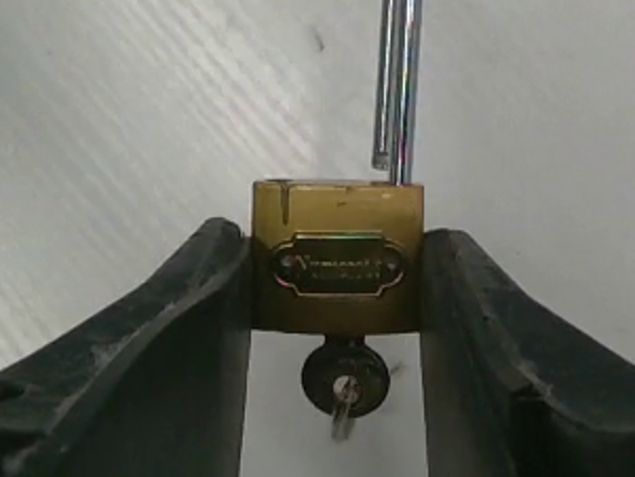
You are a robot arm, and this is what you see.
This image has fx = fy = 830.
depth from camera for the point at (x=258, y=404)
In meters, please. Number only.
0.229
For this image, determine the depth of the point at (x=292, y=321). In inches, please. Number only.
5.6
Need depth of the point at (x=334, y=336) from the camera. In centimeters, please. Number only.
14.8
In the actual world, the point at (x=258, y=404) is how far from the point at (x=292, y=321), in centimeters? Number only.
9.2
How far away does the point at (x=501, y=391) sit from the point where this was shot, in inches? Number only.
3.1
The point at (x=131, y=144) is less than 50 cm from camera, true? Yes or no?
yes
